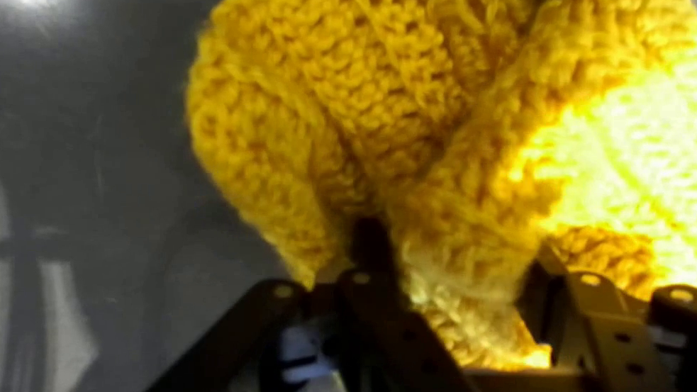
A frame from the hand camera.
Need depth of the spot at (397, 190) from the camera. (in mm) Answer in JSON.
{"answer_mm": 141}

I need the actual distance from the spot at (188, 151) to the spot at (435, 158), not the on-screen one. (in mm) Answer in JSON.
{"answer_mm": 76}

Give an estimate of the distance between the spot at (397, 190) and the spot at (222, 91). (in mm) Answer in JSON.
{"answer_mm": 52}

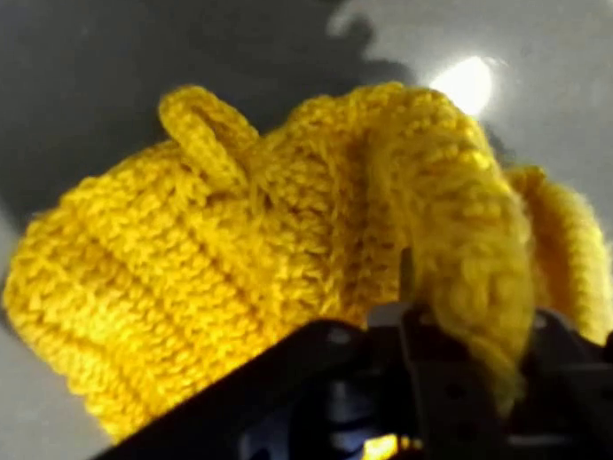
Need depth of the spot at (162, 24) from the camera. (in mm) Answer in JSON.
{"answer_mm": 224}

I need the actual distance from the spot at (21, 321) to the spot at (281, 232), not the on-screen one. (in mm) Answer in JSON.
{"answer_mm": 92}

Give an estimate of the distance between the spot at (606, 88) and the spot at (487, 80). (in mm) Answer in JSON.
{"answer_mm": 53}

